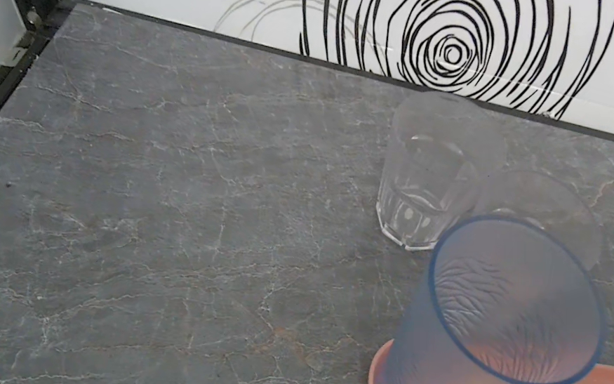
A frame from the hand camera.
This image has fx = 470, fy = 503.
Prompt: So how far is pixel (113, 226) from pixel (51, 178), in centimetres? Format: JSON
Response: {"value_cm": 6.5}

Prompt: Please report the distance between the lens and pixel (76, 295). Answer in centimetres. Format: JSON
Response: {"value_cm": 33.2}

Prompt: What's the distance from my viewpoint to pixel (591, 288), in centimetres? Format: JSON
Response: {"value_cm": 20.5}

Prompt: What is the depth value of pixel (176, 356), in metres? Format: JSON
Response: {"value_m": 0.310}

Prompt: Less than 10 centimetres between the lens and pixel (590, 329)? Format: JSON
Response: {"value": false}

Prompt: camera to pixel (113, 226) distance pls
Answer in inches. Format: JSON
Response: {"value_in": 14.6}

